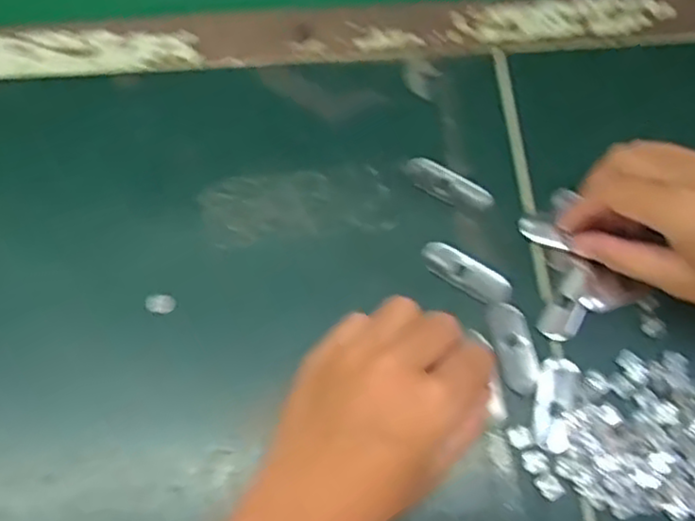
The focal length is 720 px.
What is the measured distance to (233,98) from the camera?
1.450 feet

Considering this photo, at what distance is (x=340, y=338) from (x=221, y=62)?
8.48 inches

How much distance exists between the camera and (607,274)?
0.406 meters

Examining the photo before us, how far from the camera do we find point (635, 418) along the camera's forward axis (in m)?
0.383

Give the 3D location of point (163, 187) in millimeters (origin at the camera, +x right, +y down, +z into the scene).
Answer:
(-110, -44, 435)

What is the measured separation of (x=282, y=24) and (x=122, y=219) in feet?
0.551

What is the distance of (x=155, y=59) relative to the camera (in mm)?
465

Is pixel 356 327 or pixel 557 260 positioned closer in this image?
pixel 356 327

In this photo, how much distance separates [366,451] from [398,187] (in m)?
0.172

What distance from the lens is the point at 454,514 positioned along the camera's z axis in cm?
36.3

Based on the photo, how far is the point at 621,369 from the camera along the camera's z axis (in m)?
0.392

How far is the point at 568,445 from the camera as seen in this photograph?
1.237 feet

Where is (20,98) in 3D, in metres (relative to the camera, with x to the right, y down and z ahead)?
(-0.197, -0.098, 0.438)

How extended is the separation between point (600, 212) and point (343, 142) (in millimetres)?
154

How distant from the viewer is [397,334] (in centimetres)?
33.8

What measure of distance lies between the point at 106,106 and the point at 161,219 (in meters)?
0.075

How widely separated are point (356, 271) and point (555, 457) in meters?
0.151

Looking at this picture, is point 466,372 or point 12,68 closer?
point 466,372

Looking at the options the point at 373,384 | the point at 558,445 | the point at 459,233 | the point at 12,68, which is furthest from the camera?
the point at 12,68

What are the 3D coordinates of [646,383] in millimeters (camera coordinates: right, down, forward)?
(161, 66, 388)

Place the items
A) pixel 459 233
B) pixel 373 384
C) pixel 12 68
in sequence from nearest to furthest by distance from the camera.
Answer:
pixel 373 384 → pixel 459 233 → pixel 12 68

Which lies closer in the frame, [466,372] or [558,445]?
[466,372]

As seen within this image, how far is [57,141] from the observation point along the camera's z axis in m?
0.428
